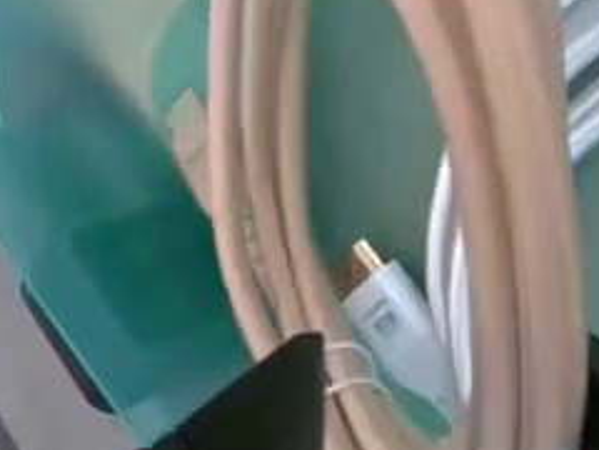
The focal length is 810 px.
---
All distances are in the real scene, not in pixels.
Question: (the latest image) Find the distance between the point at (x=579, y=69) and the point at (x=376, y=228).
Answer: The Euclidean distance from the point at (x=579, y=69) to the point at (x=376, y=228) measures 68 millimetres.

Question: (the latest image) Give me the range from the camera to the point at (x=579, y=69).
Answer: Along the camera's viewing axis, the point at (x=579, y=69) is 156 millimetres out.

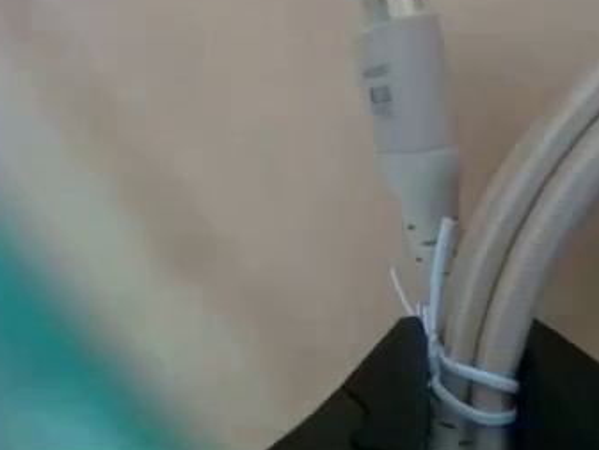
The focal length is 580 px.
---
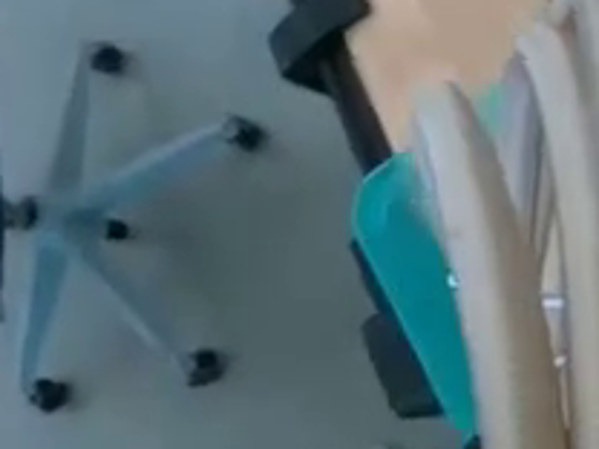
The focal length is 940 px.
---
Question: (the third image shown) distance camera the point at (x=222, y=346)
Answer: The depth of the point at (x=222, y=346) is 1585 millimetres.

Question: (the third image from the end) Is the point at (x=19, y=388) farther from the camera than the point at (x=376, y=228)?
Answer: Yes.

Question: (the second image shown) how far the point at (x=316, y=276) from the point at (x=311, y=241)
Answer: The point at (x=316, y=276) and the point at (x=311, y=241) sit about 9 millimetres from each other.

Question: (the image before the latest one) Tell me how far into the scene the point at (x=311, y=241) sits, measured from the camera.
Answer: By my estimate, the point at (x=311, y=241) is 144 millimetres from the camera.

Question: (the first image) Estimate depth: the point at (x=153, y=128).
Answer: The image puts the point at (x=153, y=128) at a depth of 243 millimetres.

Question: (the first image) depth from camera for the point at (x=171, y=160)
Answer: The distance from the camera to the point at (x=171, y=160) comes out to 240 millimetres.

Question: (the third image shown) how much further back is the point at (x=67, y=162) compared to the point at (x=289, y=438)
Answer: The depth offset of the point at (x=67, y=162) relative to the point at (x=289, y=438) is 335 millimetres.

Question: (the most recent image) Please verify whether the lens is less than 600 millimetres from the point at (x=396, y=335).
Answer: Yes.

